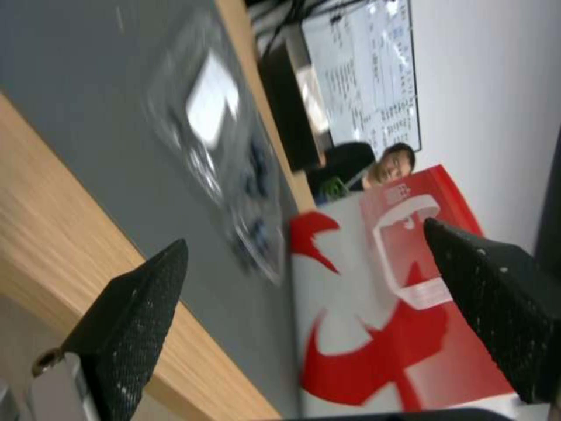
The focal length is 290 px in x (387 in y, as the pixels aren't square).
What distance separates the spot at pixel (x=502, y=168) from the camera?
A: 10 feet B: 5 feet C: 3 feet D: 1 foot
=> A
The spot at pixel (x=531, y=334) or the spot at pixel (x=387, y=123), which one's closer?
A: the spot at pixel (x=531, y=334) B: the spot at pixel (x=387, y=123)
=> A
I want to know how far the spot at pixel (x=415, y=73) is from the camera.
A: 6 feet B: 8 feet
=> B
Is distance camera to the spot at pixel (x=443, y=327) smaller than 2.7 feet?
A: No B: Yes
=> B
the spot at pixel (x=355, y=26) further than 4 feet from cam
A: No B: Yes
=> B
